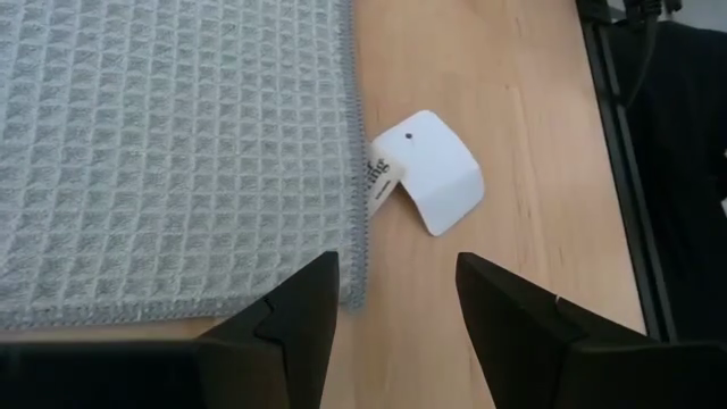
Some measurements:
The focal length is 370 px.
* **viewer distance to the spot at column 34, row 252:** 9.8 cm.
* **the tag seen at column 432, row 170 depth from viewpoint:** 14.6 cm.
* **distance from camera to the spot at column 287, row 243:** 12.3 cm.
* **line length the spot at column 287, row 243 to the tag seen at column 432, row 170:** 6.3 cm.
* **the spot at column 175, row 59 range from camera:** 12.3 cm.
